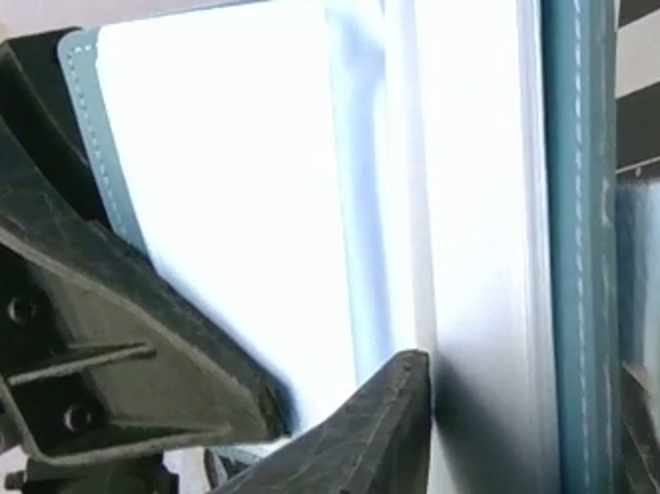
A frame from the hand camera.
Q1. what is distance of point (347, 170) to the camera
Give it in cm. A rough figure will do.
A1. 16

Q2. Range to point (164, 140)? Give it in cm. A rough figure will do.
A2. 19

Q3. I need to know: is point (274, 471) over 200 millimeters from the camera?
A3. nope

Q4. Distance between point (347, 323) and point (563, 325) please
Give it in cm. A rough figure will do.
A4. 6

